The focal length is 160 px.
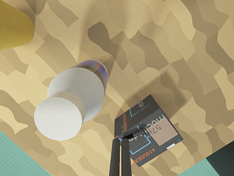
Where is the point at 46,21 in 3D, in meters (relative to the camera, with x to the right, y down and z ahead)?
(-0.098, -0.093, 0.217)

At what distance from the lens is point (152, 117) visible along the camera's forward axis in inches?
7.65

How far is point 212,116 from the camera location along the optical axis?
257 mm

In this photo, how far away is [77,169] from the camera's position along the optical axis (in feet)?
0.928

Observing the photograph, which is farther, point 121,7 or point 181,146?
point 181,146

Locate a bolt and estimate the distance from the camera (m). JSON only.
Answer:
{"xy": [135, 134], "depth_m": 0.193}

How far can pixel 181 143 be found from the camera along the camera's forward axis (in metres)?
0.270

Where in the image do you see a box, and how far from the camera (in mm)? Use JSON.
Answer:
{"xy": [153, 129], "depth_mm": 199}

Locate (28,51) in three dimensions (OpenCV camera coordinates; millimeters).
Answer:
(-129, -52, 228)

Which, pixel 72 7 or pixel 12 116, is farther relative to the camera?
pixel 12 116

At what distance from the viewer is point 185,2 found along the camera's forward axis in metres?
0.212

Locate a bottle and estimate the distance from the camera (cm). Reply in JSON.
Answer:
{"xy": [68, 106], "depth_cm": 9.6}

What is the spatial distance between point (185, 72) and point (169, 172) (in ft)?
0.602

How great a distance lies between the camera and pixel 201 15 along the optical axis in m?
0.216

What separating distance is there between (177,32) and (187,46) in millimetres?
26

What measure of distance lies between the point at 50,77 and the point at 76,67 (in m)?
0.110

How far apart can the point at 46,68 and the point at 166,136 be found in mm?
194

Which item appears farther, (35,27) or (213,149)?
(213,149)

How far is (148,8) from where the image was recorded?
0.700ft

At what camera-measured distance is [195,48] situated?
8.97 inches
